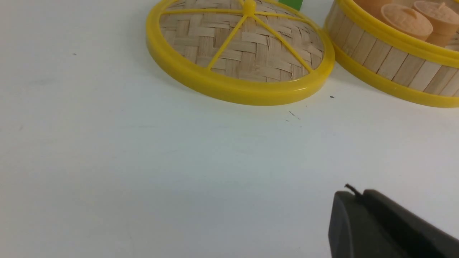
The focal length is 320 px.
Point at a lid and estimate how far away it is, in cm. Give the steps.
Position in the image: (244, 50)
Endpoints: (150, 52), (333, 52)
Apparent span = 333 - 150 = 183 px
Real span ≈ 21.0 cm
Depth = focal length × real span / apparent span = 320 × 21.0 / 183 = 36.7 cm
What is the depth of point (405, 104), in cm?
36.6
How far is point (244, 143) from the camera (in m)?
0.278
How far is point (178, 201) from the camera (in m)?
0.228
